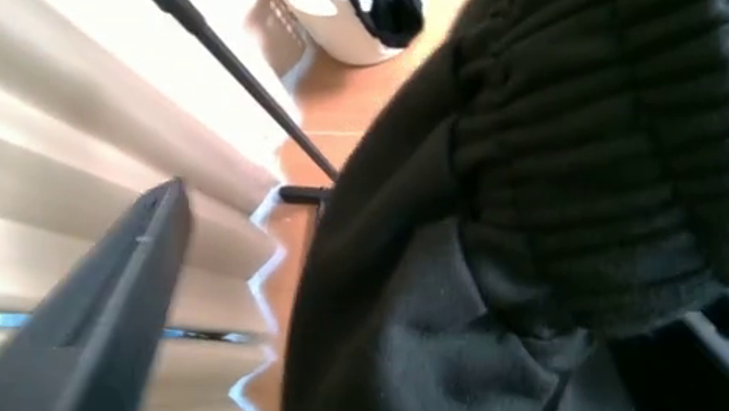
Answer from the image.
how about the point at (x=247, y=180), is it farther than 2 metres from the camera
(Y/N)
N
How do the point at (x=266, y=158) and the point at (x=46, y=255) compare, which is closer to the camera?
point at (x=46, y=255)
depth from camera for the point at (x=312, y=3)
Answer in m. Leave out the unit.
1.15
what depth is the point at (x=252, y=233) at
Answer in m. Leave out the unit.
1.25
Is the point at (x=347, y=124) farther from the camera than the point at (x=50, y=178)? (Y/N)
Y
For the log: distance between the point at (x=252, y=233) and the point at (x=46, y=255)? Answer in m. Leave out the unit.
0.58
